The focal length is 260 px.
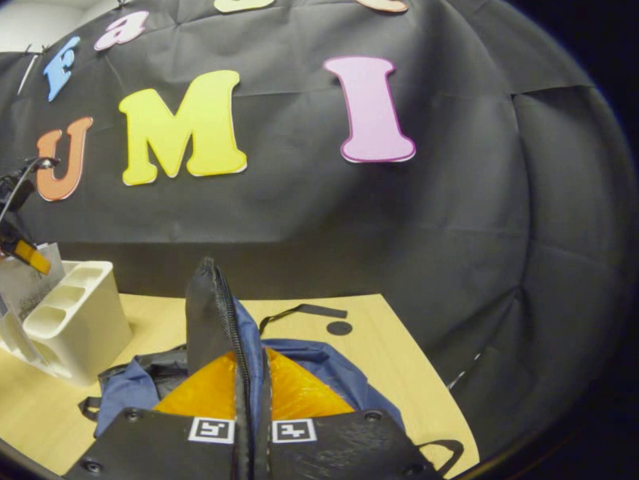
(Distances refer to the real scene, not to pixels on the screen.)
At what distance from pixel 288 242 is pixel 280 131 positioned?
29.9cm

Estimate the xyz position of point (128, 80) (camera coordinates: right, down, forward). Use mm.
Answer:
(-519, -576, 501)

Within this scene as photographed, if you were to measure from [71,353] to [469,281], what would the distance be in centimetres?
89.2

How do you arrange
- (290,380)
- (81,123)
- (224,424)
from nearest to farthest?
(224,424) < (290,380) < (81,123)

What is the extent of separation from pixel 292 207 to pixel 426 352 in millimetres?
633

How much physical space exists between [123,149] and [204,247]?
40.6 centimetres

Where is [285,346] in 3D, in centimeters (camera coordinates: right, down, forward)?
(-4.8, 19.5, 39.5)

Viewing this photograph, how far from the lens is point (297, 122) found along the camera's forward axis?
1.850 ft

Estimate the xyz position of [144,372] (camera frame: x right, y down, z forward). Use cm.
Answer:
(-24.8, 22.8, 28.3)

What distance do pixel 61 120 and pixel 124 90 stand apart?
1.001 ft

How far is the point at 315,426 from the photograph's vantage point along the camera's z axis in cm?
6.3

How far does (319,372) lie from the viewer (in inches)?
14.41

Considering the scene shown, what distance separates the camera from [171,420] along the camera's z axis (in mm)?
55

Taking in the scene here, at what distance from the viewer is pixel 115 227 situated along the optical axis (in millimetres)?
585

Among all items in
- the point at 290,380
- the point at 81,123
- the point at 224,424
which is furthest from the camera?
the point at 81,123

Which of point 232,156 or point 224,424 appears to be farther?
point 232,156

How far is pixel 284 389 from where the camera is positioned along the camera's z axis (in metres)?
0.094

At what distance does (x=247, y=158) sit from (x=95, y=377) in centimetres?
61.7

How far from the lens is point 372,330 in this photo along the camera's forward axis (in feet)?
1.791

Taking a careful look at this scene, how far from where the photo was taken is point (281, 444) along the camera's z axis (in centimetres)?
5.3

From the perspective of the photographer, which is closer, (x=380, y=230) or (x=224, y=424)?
(x=224, y=424)

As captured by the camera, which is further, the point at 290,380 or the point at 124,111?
the point at 124,111

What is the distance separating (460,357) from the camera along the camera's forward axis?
719mm
